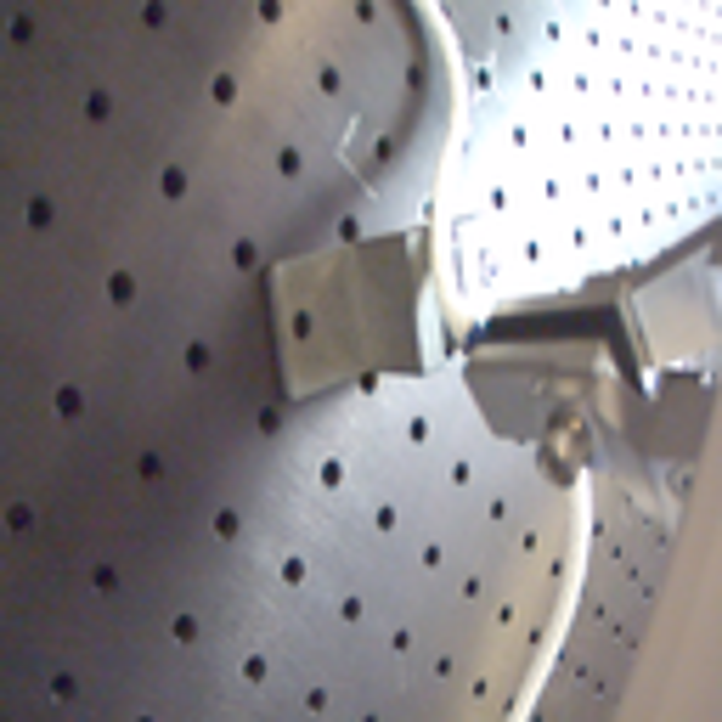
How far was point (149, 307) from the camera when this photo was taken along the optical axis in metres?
0.142

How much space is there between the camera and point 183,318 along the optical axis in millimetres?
148

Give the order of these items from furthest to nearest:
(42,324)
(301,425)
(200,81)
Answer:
(301,425), (200,81), (42,324)

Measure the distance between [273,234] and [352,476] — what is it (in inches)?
2.38

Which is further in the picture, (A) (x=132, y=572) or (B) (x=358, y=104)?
(B) (x=358, y=104)

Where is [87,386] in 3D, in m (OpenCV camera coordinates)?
(-0.068, 0.004, 0.133)

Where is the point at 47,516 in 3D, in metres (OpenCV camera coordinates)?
(-0.077, 0.027, 0.128)

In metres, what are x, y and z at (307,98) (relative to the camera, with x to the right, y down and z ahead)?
(-0.017, -0.059, 0.167)

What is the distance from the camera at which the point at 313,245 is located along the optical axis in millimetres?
170

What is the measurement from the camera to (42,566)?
0.417 ft

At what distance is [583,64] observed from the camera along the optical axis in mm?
252

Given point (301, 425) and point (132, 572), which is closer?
point (132, 572)

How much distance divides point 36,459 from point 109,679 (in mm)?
48

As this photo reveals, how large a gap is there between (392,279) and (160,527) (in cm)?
8.0

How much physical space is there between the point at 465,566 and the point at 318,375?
0.086 metres

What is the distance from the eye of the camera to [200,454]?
0.498ft

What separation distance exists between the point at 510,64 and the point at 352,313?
0.109 m

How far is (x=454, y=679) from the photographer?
0.213m

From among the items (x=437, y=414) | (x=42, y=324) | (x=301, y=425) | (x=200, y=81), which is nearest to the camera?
(x=42, y=324)

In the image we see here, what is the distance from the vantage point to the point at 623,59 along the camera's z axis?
0.276 metres

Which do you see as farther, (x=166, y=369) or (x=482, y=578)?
(x=482, y=578)

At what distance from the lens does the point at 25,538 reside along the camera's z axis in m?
0.125

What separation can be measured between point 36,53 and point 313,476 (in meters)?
0.116
